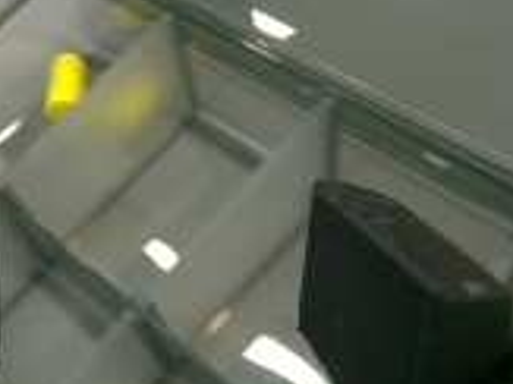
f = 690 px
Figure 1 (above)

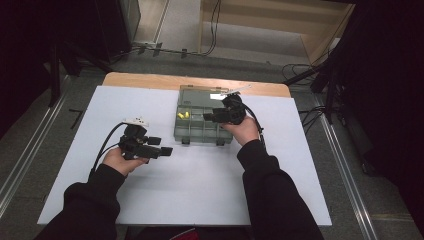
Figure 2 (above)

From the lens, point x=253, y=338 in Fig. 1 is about 175 mm away.
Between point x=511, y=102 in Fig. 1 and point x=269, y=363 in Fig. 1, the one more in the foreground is point x=269, y=363 in Fig. 1.
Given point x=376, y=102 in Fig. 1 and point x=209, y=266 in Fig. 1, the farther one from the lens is point x=376, y=102 in Fig. 1.
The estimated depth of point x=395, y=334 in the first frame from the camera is 83 mm.
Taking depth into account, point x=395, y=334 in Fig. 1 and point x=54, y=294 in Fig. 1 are 124 mm apart.
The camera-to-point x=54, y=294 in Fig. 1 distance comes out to 184 mm.
